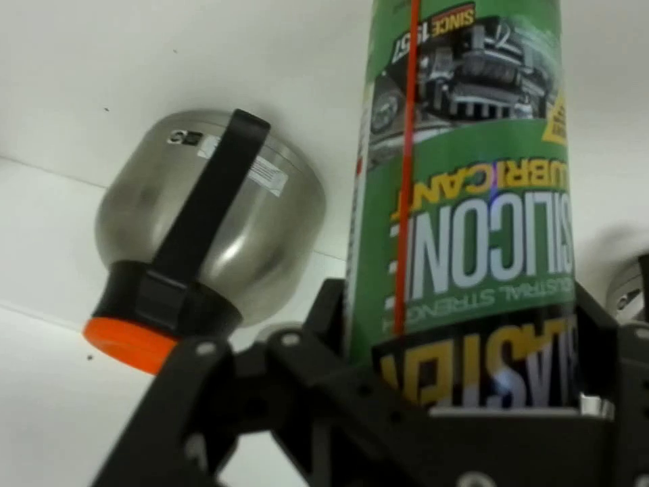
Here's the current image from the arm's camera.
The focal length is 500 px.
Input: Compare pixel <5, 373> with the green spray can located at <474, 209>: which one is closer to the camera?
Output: Pretty sure it's the green spray can located at <474, 209>.
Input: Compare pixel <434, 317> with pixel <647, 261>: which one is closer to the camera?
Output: Pretty sure it's pixel <434, 317>.
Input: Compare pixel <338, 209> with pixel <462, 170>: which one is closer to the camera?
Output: Pretty sure it's pixel <462, 170>.
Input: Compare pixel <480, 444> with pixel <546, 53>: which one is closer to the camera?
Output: Pretty sure it's pixel <480, 444>.
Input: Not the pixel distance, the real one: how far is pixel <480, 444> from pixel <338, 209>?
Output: roughly 389 mm
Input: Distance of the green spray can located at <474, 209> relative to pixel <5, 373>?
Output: approx 519 mm
